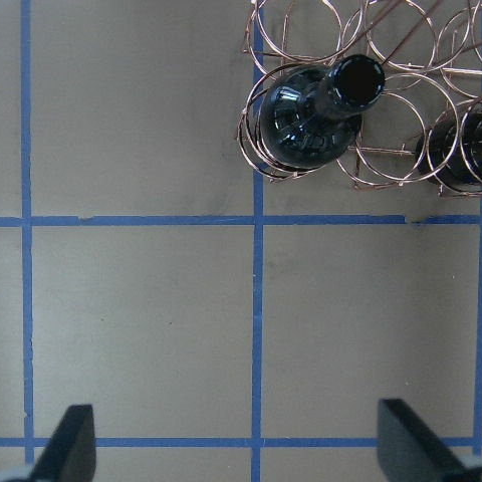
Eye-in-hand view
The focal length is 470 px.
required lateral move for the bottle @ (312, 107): right
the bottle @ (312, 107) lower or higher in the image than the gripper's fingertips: higher
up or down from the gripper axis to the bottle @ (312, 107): up
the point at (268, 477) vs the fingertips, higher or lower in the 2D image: lower
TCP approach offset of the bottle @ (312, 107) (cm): 14
